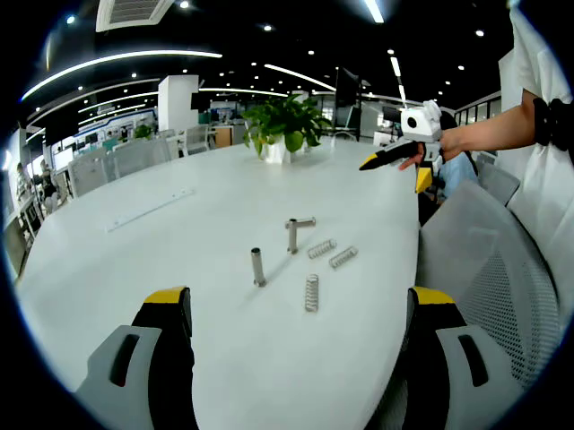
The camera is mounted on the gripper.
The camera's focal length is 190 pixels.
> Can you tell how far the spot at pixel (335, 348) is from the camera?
15.9 centimetres
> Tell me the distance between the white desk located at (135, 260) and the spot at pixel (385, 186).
72.0 centimetres
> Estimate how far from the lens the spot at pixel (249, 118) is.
77.3 centimetres
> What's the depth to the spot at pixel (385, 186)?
60.7 centimetres
